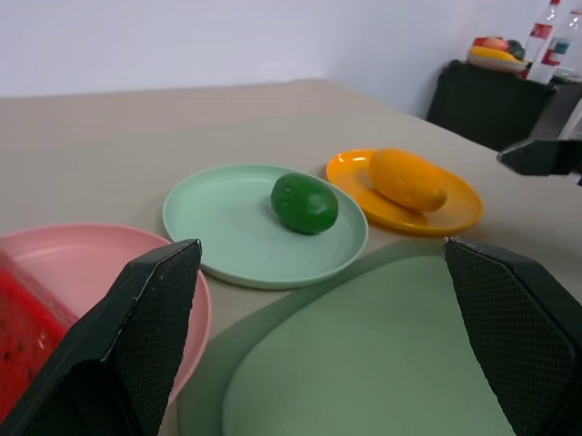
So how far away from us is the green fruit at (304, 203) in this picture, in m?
approximately 0.332m
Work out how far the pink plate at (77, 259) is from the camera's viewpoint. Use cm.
approximately 27.4cm
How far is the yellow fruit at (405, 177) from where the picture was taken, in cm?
approximately 38.4cm
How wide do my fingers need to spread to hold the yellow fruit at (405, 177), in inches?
approximately 2.3in
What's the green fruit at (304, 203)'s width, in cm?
approximately 6.5cm
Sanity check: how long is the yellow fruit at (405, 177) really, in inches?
approximately 3.5in
